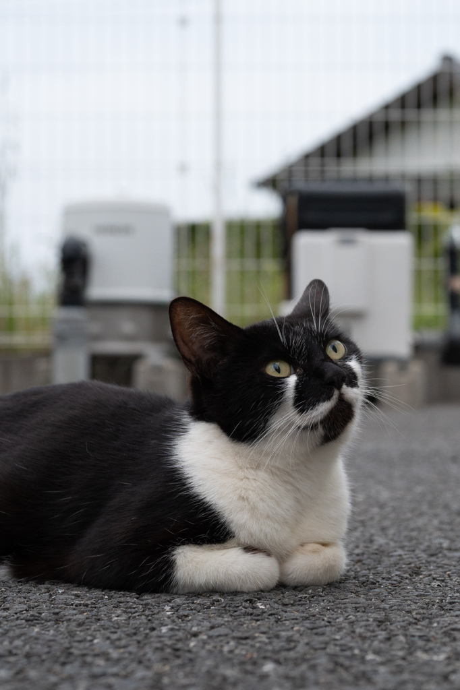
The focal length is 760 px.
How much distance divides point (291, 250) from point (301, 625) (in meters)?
4.63

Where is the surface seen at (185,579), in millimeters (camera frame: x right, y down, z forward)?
(-88, 468, 1517)

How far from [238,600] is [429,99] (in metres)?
5.58

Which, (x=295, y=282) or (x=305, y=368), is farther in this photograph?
(x=295, y=282)

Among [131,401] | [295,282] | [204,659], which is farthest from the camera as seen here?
[295,282]

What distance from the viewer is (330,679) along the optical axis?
107 cm

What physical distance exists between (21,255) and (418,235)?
333 cm

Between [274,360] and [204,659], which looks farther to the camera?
[274,360]

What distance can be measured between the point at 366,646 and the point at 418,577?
21.6 inches

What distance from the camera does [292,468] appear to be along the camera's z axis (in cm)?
163

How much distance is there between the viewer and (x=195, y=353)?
1644 mm

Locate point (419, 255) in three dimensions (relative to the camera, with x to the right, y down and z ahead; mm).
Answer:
(1621, -766, 6531)

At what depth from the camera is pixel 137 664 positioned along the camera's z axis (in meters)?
1.14

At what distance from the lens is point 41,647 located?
3.98 ft

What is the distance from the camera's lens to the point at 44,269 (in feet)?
19.8

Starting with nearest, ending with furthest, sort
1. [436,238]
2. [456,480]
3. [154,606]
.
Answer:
[154,606] < [456,480] < [436,238]

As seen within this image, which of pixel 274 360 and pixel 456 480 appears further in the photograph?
pixel 456 480

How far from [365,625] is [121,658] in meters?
0.43

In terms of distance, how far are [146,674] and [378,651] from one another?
364 millimetres

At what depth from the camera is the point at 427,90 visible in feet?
20.2

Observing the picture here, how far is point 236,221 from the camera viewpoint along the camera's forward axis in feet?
20.7

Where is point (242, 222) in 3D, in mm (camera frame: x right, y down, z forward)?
(103, -1013, 6305)

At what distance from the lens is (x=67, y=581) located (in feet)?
5.46
